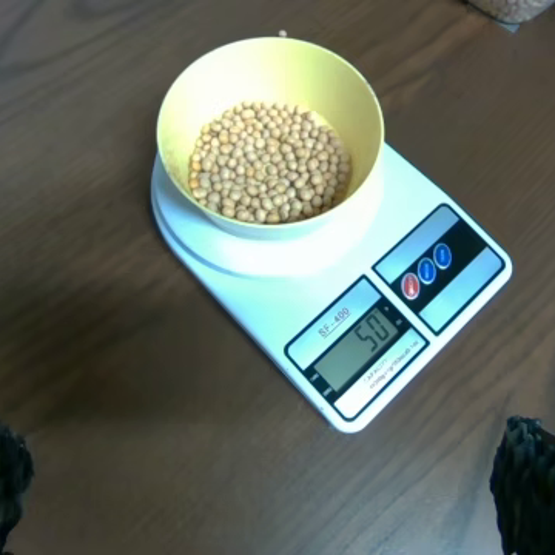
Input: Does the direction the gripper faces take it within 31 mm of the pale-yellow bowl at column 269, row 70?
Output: Nope.
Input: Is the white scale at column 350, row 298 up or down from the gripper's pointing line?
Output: Down.
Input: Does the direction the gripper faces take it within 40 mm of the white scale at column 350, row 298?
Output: Nope.
